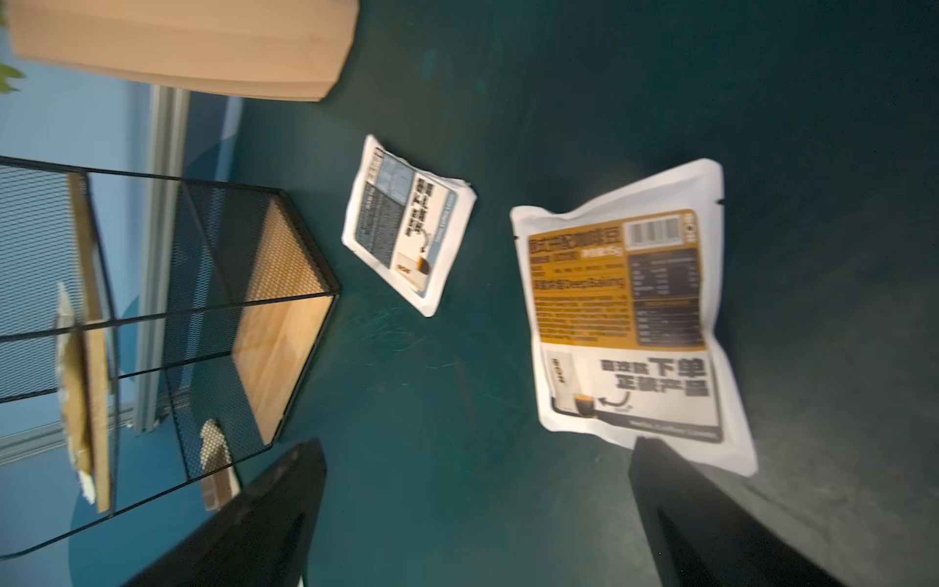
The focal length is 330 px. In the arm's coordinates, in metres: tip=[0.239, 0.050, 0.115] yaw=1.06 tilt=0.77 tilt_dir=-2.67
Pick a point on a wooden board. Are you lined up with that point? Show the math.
Wooden board: pixel (96, 337)
Going straight down, the gripper lands at: (597, 376)
Gap right in the picture ≈ -0.297 m
Gap up in the picture ≈ 0.002 m
Picture right, in the arm's axes = (cos(yaw), sin(yaw)) = (cos(1.06), sin(1.06)) = (0.489, 0.872)
Picture up, in the arm's axes = (-sin(yaw), cos(yaw)) = (-0.872, 0.489)
Move = gap right × picture right + gap up × picture up = -0.297 × (0.489, 0.872) + 0.002 × (-0.872, 0.489) = (-0.147, -0.258) m
Goal = tip + move = (0.239, 0.050) + (-0.147, -0.258) = (0.092, -0.208) m
Distance to move = √((-0.147)² + (-0.258)²) = 0.297 m
Lined up (within 0.02 m)? 0.297 ≥ 0.02, so no
